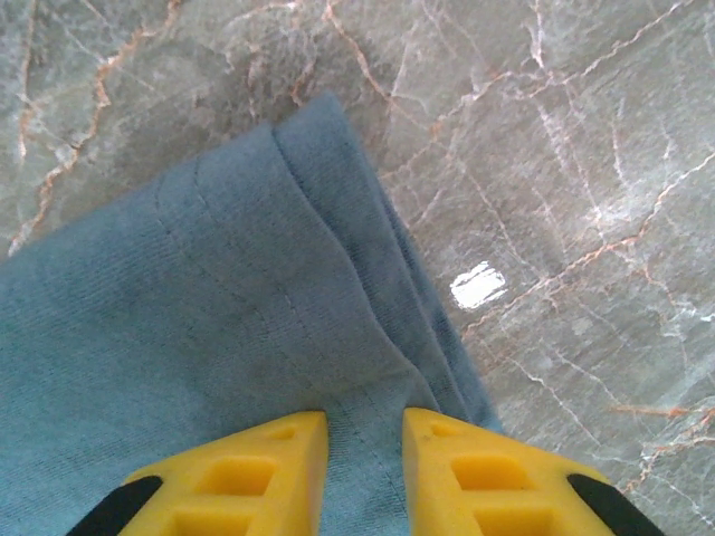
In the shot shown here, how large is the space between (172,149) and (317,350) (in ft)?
0.137

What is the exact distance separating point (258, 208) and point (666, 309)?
0.090 meters

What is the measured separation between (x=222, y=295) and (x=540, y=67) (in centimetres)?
6.7

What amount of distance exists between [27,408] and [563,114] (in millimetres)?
109

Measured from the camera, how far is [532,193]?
0.083m

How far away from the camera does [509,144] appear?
79mm

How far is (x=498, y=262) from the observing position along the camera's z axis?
8.7 centimetres

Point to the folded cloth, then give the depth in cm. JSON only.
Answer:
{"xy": [201, 312], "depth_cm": 7.3}

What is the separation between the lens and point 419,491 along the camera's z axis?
0.232 ft

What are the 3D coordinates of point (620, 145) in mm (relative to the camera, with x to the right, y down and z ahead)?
(49, -22, 82)

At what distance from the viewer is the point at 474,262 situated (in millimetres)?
86

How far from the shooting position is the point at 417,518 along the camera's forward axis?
2.97 inches

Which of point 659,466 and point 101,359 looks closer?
point 101,359

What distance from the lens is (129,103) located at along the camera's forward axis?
6.9 centimetres

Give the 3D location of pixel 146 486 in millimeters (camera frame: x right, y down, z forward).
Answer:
(-30, 31, 61)

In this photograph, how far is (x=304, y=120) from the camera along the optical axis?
69 millimetres

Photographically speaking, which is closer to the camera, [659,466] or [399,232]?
[399,232]
